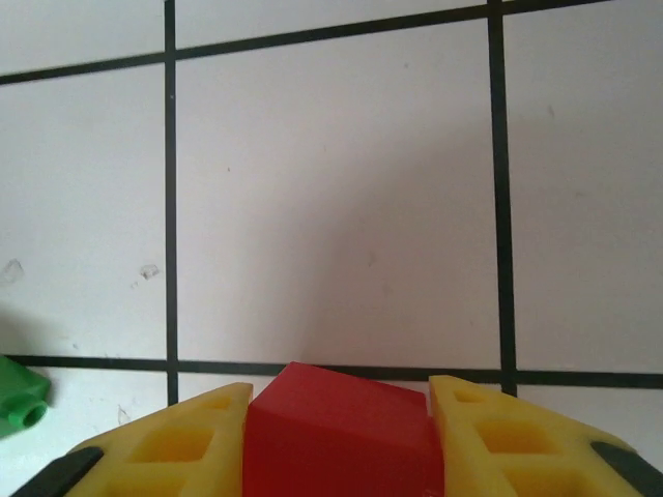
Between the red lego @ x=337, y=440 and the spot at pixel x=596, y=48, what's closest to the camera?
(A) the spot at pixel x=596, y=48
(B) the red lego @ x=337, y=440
B
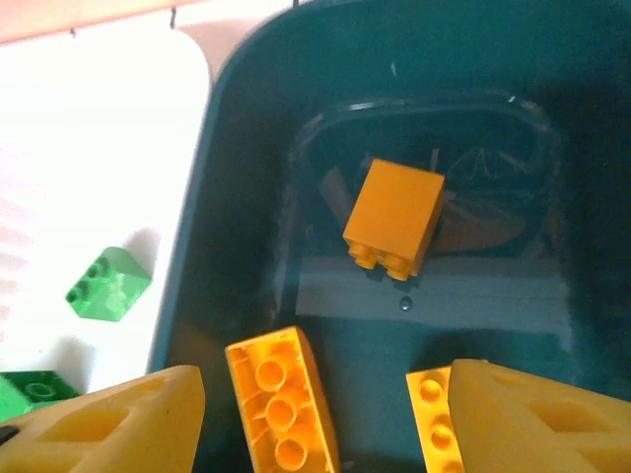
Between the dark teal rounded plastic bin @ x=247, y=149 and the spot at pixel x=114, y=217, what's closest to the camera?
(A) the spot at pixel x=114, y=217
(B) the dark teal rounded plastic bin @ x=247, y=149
B
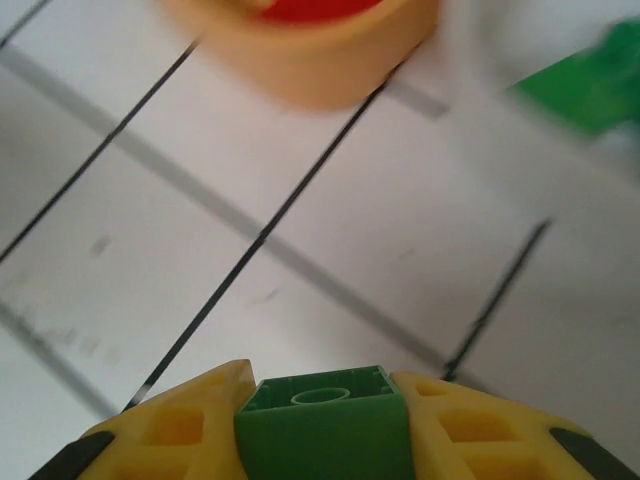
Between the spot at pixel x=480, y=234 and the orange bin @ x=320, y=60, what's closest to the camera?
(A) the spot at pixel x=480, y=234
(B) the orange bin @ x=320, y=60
B
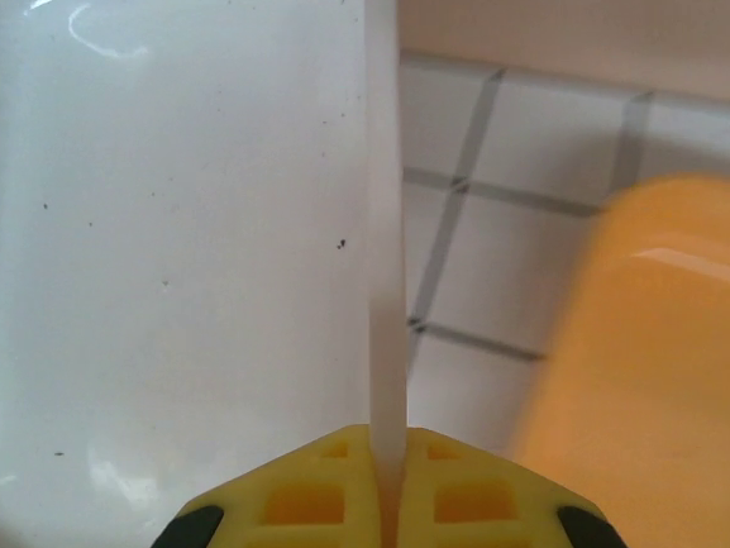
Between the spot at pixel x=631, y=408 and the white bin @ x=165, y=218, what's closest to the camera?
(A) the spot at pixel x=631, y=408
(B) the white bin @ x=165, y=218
B
